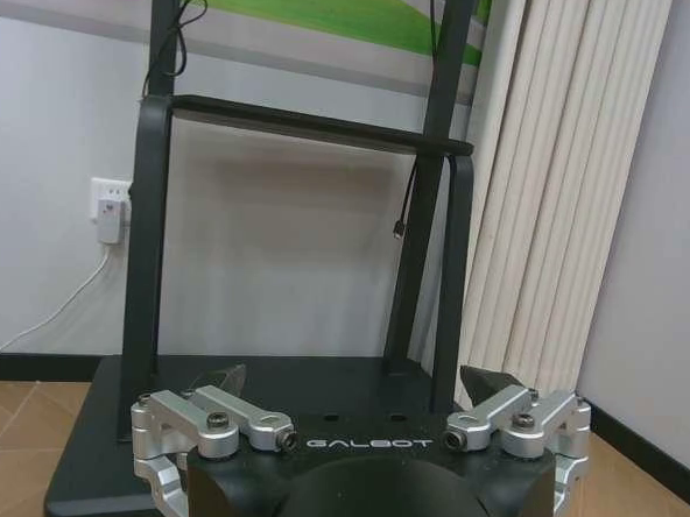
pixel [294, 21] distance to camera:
0.902m
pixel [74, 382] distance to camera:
0.930m
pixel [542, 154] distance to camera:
0.953m
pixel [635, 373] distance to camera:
1.004m
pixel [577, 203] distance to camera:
1.001m
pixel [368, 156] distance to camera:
1.008m
